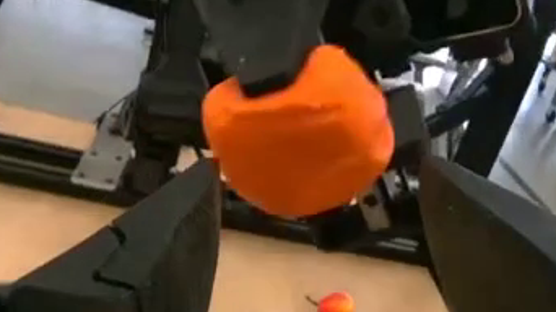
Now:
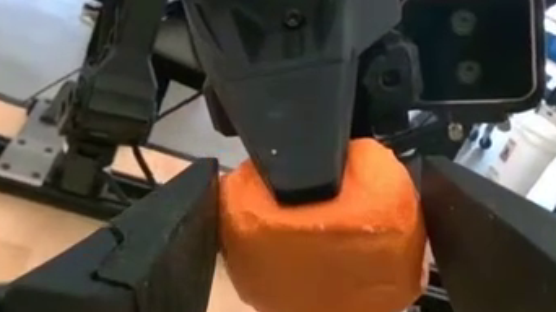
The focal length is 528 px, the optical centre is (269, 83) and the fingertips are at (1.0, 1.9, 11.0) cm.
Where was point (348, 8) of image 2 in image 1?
out of view
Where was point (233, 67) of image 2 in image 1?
[219, 9]
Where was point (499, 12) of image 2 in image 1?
out of view
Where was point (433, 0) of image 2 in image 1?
out of view
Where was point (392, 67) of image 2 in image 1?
[377, 7]
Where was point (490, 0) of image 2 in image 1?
out of view
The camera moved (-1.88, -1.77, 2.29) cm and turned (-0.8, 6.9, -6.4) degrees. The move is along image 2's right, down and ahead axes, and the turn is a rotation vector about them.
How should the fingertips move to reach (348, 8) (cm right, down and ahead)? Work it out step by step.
In image 1: out of view, so can't triangulate
Depth ≈ 13.3 cm
Right of the camera = (x − centre x) × depth / focal length = (348 − 269) × 13.3 / 528 = 2.0 cm
Down from the camera = (y − centre y) × depth / focal length = (8 − 83) × 13.3 / 528 = -1.9 cm
Offset = (right, down, depth) − fingertips = (2.0, -1.9, 13.3) − (1.0, 1.9, 11.0) = (1.0, -3.8, 2.3) cm
Between the fingers? no
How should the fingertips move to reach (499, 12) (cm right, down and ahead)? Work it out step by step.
In image 1: out of view, so can't triangulate
Depth ≈ 17.3 cm
Right of the camera = (x − centre x) × depth / focal length = (499 − 269) × 17.3 / 528 = 7.5 cm
Down from the camera = (y − centre y) × depth / focal length = (12 − 83) × 17.3 / 528 = -2.3 cm
Offset = (right, down, depth) − fingertips = (7.5, -2.3, 17.3) − (1.0, 1.9, 11.0) = (6.5, -4.2, 6.3) cm
Between the fingers? no
